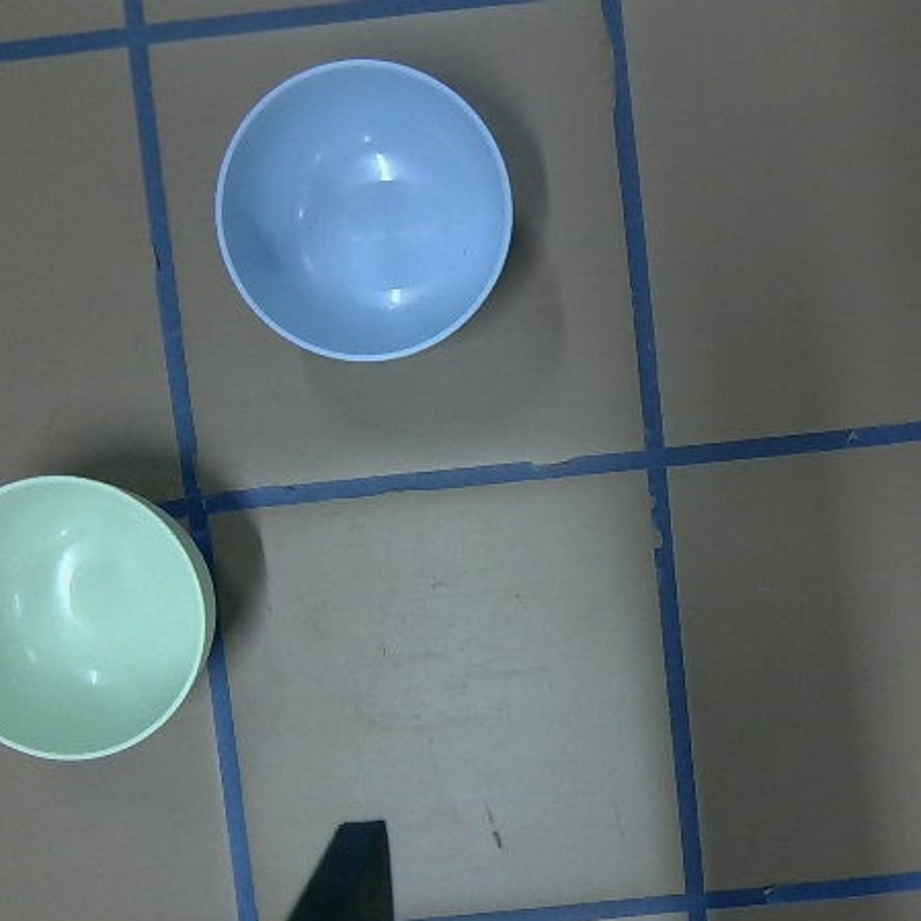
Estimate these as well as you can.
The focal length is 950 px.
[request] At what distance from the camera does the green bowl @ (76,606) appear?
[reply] about 0.495 meters
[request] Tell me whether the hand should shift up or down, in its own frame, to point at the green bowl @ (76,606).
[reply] down
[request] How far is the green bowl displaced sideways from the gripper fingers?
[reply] left: 0.288 meters
